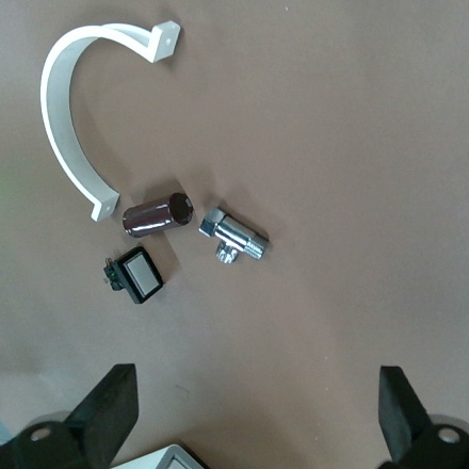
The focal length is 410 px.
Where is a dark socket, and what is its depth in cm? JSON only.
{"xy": [155, 213], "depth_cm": 35.9}
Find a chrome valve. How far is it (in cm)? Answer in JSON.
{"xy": [232, 236], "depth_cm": 34.9}
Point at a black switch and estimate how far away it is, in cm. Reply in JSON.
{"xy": [133, 276], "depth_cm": 40.8}
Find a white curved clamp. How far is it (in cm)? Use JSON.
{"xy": [62, 112], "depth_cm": 36.8}
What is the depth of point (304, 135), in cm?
30.4
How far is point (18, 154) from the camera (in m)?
0.425
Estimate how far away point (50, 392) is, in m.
0.652
